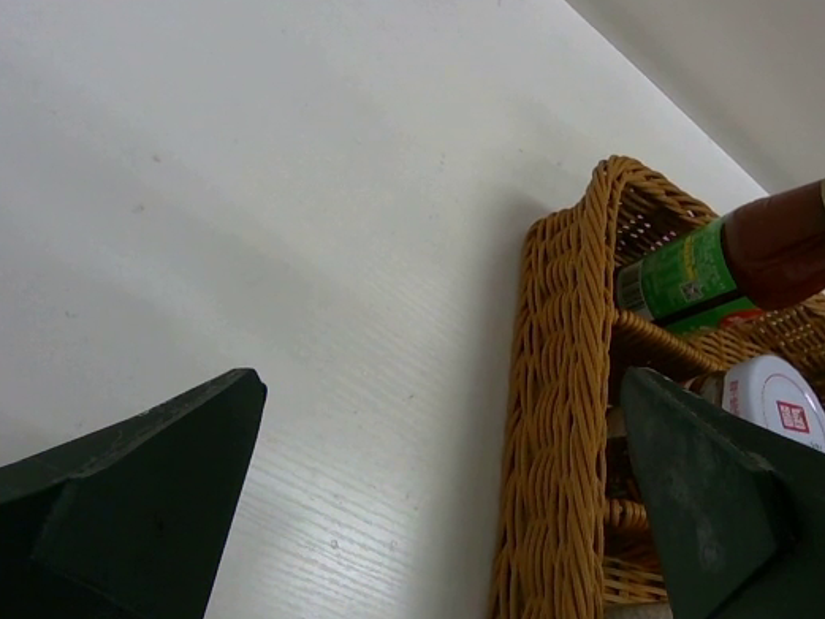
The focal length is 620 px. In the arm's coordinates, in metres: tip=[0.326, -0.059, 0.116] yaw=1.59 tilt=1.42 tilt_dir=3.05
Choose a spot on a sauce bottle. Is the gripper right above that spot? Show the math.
Sauce bottle: pixel (767, 257)
Going straight down, the gripper lands at: (281, 473)
Offset right in the image: about 0.165 m
Offset up in the image: about 0.094 m
Image right, in the arm's axes = (cos(yaw), sin(yaw)) = (cos(1.59), sin(1.59)) = (-0.019, 1.000)
Image up, in the arm's axes = (-sin(yaw), cos(yaw)) = (-1.000, -0.019)
Move = offset right * image right + offset up * image up = 0.165 * (-0.019, 1.000) + 0.094 * (-1.000, -0.019) = (-0.097, 0.163) m
Target = tip + move = (0.326, -0.059) + (-0.097, 0.163) = (0.229, 0.104) m
Distance to move = sqrt((-0.097)^2 + 0.163^2) = 0.190 m
Lined up (within 0.02 m)? 0.190 >= 0.02, so no
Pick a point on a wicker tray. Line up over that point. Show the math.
Wicker tray: pixel (574, 554)
Going straight down, the gripper lands at: (281, 473)
Offset right in the image: about 0.089 m
Offset up in the image: about -0.028 m
Image right, in the arm's axes = (cos(yaw), sin(yaw)) = (cos(1.59), sin(1.59)) = (-0.019, 1.000)
Image up, in the arm's axes = (-sin(yaw), cos(yaw)) = (-1.000, -0.019)
Move = offset right * image right + offset up * image up = 0.089 * (-0.019, 1.000) + (-0.028) * (-1.000, -0.019) = (0.026, 0.090) m
Target = tip + move = (0.326, -0.059) + (0.026, 0.090) = (0.352, 0.031) m
Distance to move = sqrt(0.026^2 + 0.090^2) = 0.094 m
Lined up before moving (within 0.02 m)? 0.094 >= 0.02, so no
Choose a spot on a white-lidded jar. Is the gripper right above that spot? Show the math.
White-lidded jar: pixel (764, 391)
Going straight down, the gripper lands at: (281, 473)
Offset right in the image: about 0.148 m
Offset up in the image: about 0.029 m
Image right, in the arm's axes = (cos(yaw), sin(yaw)) = (cos(1.59), sin(1.59)) = (-0.019, 1.000)
Image up, in the arm's axes = (-sin(yaw), cos(yaw)) = (-1.000, -0.019)
Move = offset right * image right + offset up * image up = 0.148 * (-0.019, 1.000) + 0.029 * (-1.000, -0.019) = (-0.032, 0.147) m
Target = tip + move = (0.326, -0.059) + (-0.032, 0.147) = (0.294, 0.088) m
Distance to move = sqrt((-0.032)^2 + 0.147^2) = 0.150 m
Lined up (within 0.02 m)? 0.150 >= 0.02, so no
